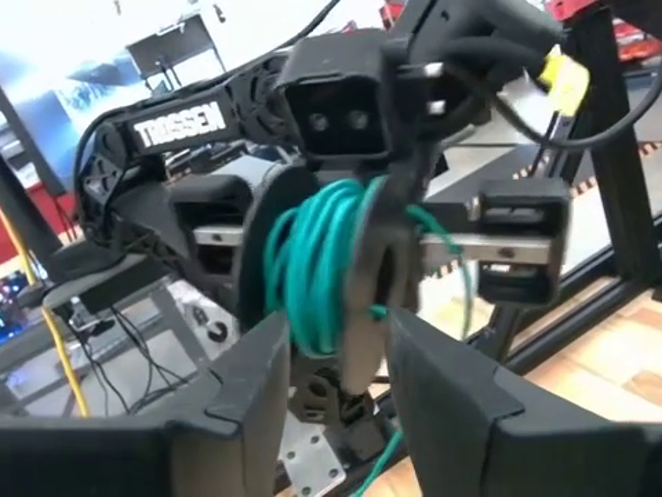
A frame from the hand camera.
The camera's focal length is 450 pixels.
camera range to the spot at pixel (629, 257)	50.5 cm.
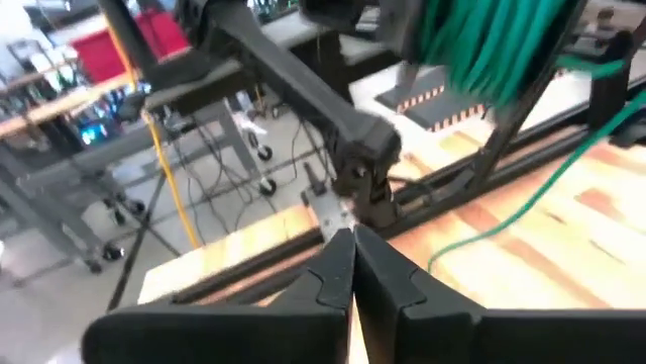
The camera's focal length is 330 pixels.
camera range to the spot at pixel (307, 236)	49.4 cm.
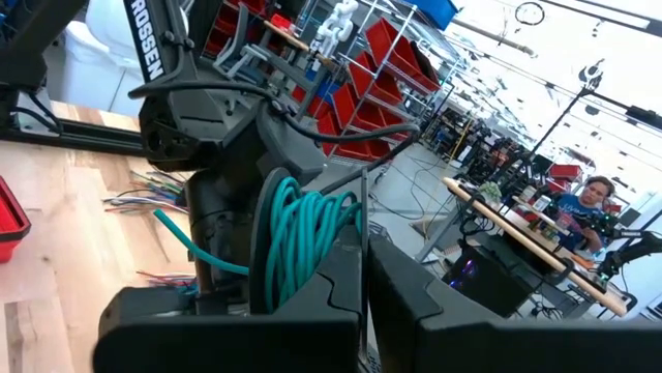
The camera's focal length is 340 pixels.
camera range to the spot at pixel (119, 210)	53.2 cm.
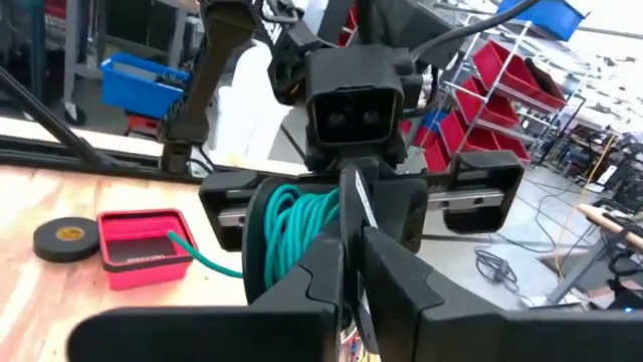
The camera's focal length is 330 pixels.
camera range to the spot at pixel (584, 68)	420.3 cm.
